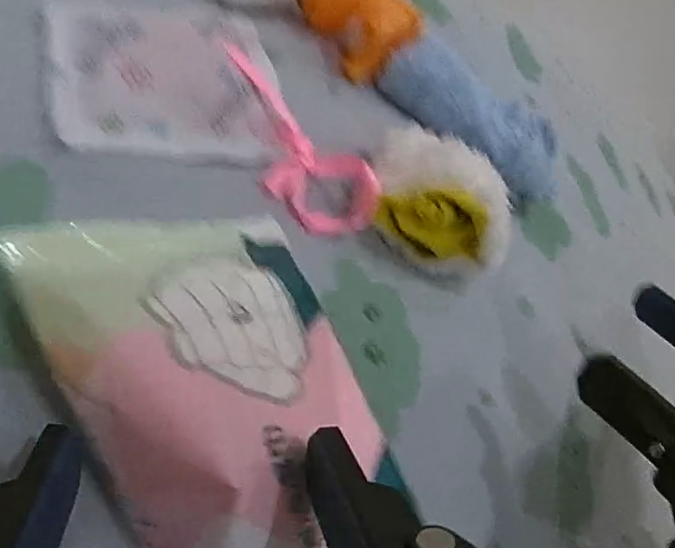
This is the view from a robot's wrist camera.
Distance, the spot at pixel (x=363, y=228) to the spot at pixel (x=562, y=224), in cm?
17.6cm

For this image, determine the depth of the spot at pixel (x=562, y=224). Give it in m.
0.320m

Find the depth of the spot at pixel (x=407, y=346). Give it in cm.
19.4cm

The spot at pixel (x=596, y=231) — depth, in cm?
35.1cm

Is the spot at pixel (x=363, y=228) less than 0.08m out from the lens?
nope

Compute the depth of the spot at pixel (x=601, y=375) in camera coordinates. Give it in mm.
160mm

